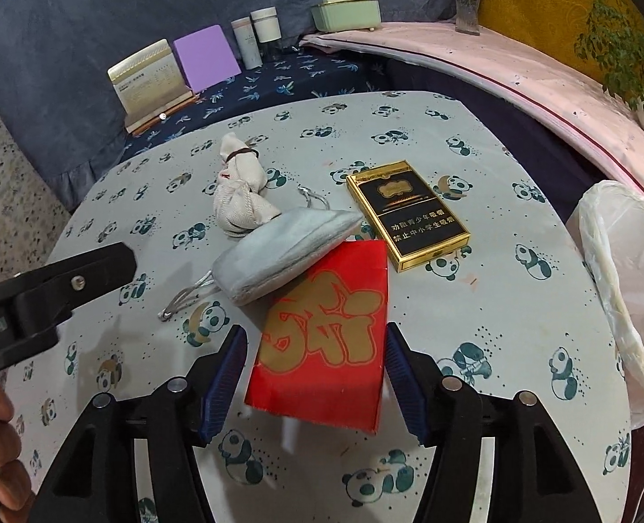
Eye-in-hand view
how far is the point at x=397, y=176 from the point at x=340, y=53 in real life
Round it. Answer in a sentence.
The distance from the point at x=340, y=53 to the point at x=397, y=176 is 28 inches.
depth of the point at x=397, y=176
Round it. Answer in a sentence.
The distance from the camera to the point at x=397, y=176 is 8 inches.
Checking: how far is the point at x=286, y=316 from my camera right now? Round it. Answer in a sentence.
The distance from the camera to the point at x=286, y=316 comes out to 5 inches.
